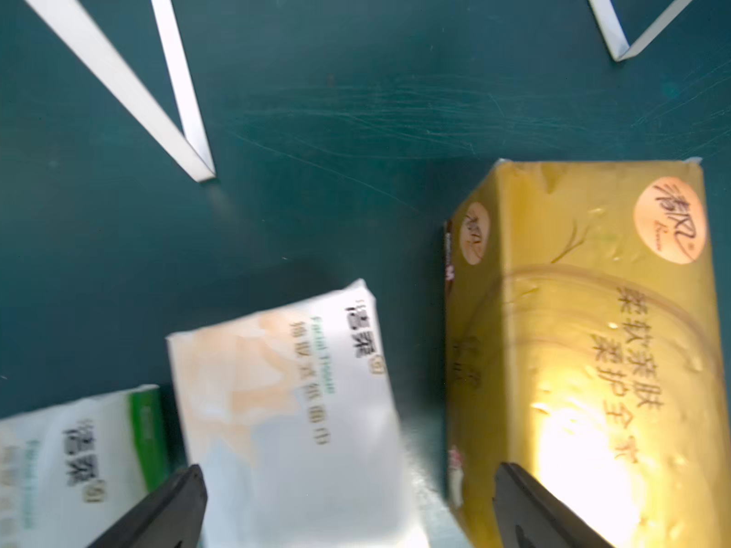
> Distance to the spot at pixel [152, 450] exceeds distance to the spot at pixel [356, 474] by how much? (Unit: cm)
Around 2.5 cm, I think.
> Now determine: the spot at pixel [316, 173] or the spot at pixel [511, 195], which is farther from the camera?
The spot at pixel [316, 173] is further.
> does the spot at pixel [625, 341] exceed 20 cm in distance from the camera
no
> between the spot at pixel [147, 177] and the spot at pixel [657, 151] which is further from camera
That would be the spot at pixel [657, 151].
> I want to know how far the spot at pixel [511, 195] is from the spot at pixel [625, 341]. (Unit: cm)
~6.4 cm
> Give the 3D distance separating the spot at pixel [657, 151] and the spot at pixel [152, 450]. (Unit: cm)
Around 33.1 cm.
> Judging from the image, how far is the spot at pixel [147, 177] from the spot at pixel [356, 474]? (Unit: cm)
Around 18.9 cm.
